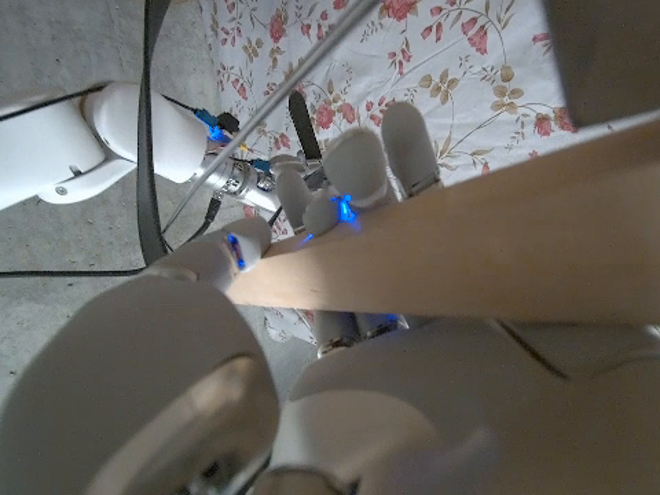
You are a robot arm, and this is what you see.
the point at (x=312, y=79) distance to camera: 69.3 centimeters
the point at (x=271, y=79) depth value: 76.5 centimeters
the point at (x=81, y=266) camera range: 75.6 centimeters
